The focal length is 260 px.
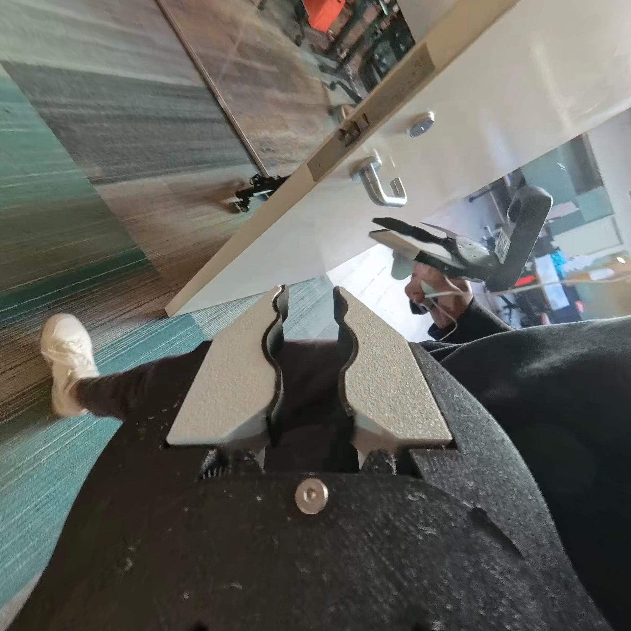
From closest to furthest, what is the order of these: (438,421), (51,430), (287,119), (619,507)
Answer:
(438,421), (619,507), (51,430), (287,119)

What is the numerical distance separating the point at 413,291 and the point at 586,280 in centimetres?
566.5

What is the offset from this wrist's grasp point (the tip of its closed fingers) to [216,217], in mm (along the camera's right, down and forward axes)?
(-490, -472, 1160)

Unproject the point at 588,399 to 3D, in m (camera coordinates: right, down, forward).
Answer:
(0.205, 0.063, 0.198)

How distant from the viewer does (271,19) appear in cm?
219.1

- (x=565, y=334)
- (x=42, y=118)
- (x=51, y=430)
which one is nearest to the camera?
(x=565, y=334)

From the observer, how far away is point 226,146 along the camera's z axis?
4.870 ft

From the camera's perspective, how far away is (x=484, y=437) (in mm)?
65

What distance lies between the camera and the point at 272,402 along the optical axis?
0.073 meters

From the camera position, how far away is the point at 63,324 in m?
0.756

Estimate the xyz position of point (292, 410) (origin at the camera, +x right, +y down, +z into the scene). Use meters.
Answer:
(-0.032, 0.133, 0.373)

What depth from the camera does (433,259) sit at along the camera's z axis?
31.5cm

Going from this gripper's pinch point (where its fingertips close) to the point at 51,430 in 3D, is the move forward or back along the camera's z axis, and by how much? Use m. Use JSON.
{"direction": "forward", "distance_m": 0.594}

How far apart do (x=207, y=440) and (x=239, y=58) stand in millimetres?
2486

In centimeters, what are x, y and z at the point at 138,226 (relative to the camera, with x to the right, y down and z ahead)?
(-70.3, -35.5, 105.4)

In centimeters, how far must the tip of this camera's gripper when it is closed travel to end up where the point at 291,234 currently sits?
53.3

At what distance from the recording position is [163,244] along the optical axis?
1101 millimetres

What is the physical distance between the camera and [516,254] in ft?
1.013

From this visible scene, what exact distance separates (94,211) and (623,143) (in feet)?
21.986

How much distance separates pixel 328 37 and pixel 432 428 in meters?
4.212

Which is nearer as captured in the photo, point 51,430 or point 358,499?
point 358,499

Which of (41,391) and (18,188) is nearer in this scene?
(41,391)

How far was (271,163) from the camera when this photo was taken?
1.702 m

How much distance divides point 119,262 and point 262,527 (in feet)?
3.907

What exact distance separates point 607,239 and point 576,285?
96.2 cm

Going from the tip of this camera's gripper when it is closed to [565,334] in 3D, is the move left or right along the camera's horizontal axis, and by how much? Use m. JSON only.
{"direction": "right", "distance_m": 0.254}
